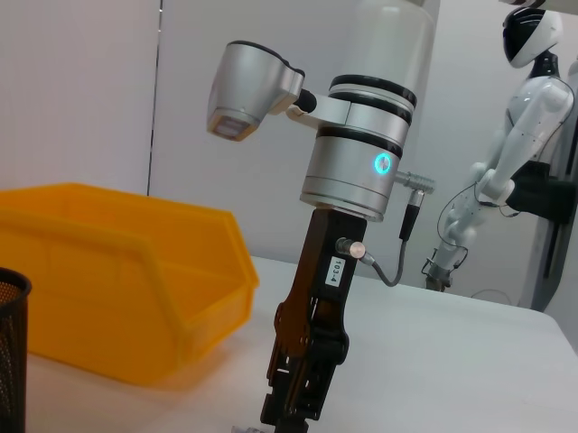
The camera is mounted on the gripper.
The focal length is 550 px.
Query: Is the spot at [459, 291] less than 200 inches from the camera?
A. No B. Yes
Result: B
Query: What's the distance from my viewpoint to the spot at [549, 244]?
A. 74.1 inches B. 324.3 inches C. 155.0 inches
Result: A
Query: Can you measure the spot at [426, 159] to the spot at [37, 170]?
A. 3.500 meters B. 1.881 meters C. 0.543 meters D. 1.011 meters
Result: B
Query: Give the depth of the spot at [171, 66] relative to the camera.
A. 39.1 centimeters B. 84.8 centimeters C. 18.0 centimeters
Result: B
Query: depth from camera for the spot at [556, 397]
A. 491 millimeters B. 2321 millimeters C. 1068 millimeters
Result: A
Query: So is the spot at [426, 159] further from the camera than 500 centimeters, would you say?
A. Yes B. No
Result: B
